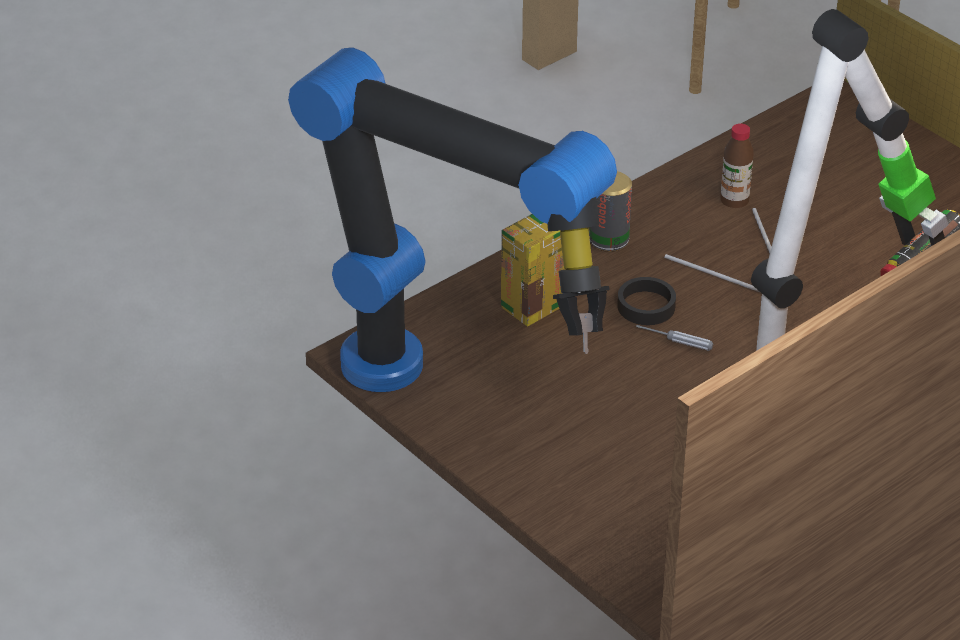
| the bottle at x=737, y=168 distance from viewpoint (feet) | 13 |
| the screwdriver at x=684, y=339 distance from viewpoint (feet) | 12 |
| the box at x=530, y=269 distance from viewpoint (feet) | 12 |
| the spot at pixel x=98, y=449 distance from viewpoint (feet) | 15 |
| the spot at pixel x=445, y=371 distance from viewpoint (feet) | 12 |
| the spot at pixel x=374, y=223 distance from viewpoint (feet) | 11 |
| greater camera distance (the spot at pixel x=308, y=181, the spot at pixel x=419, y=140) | spot at pixel x=308, y=181 |
